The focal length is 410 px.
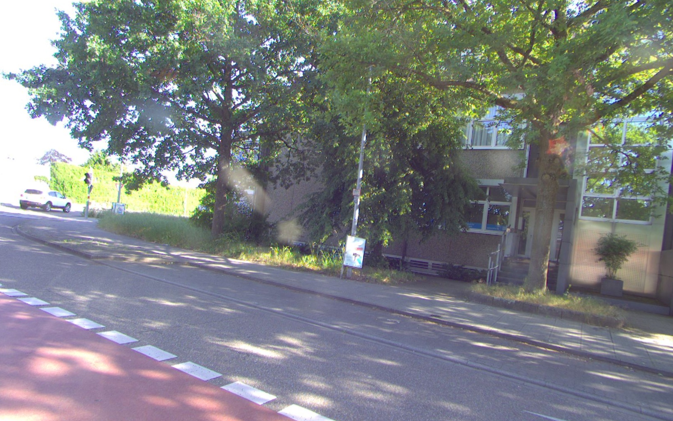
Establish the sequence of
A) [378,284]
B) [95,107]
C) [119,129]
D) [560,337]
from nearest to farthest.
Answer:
[560,337], [378,284], [95,107], [119,129]

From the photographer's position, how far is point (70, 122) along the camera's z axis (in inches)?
578

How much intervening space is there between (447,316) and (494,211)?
49.8 feet

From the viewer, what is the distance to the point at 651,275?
1534cm

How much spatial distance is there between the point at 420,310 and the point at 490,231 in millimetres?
11518

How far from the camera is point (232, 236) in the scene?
1766cm

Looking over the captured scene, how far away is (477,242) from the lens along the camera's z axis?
61.9 feet

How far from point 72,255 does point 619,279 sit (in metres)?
19.0

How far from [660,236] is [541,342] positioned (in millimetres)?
11986

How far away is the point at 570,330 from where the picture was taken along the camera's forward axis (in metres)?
8.14

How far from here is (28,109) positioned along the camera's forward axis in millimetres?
13663

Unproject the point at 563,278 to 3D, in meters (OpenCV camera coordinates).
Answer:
(7.80, 2.28, 13.96)

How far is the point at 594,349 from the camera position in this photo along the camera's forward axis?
6.98 meters

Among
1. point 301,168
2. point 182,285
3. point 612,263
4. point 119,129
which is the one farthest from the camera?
point 301,168

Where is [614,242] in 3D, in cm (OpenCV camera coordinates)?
(967, 108, 1418)

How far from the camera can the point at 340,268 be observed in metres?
13.0

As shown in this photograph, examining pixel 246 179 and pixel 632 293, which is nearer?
pixel 632 293

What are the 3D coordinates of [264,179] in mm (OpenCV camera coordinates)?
(-3872, -1616, 22317)

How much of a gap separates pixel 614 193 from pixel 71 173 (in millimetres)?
68524

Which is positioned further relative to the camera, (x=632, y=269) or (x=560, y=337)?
(x=632, y=269)

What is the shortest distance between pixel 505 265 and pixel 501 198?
6.71 meters

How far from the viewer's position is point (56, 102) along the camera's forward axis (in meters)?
14.1
